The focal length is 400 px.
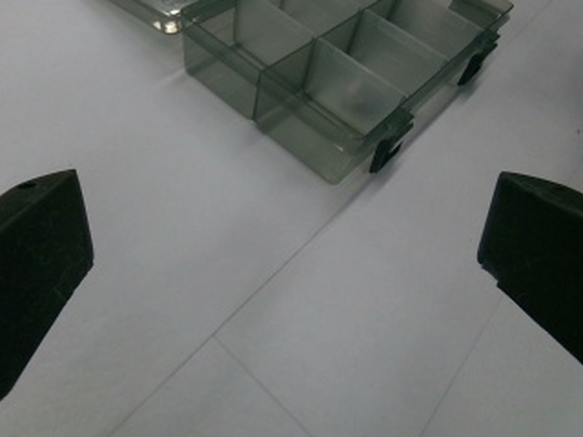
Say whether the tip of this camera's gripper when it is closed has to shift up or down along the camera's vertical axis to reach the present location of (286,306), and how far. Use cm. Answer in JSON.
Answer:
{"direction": "down", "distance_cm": 4.6}

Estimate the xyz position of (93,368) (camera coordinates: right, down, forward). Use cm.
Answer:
(-8.1, 6.2, 15.5)

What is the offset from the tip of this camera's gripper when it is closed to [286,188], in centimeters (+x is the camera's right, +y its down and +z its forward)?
(0.1, -1.2, 11.4)

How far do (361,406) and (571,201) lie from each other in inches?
5.04

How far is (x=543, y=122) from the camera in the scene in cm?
29.8

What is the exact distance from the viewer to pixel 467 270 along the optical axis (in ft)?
0.72

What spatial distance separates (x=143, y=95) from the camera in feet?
0.77

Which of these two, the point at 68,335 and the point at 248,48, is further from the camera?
the point at 248,48

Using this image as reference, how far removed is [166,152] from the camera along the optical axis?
0.714 ft

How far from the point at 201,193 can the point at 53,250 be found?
0.14 meters

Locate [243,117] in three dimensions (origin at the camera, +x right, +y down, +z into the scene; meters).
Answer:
(-0.030, -0.062, 0.242)

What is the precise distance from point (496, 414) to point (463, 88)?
0.22 m

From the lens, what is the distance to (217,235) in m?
0.20

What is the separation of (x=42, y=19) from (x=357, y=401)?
0.982 ft

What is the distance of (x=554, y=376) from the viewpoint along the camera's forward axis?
0.20 m

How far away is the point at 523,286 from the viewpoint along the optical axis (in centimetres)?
8.5

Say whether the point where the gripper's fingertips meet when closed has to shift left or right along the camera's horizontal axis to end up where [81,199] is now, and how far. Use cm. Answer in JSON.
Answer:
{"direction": "left", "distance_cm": 4.1}

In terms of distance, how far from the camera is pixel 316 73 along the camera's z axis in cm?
24.4

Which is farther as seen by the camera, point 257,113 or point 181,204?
point 257,113

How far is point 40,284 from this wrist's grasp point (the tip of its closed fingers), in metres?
0.06

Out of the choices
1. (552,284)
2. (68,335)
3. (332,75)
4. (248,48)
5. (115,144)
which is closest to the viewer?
(552,284)

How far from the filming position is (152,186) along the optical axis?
0.671ft

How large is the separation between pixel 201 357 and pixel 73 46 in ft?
0.70

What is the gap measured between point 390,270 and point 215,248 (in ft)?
0.30

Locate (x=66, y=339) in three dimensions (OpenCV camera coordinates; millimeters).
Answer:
(-95, 51, 158)

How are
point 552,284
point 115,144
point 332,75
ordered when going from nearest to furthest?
point 552,284 < point 115,144 < point 332,75

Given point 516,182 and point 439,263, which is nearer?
point 516,182
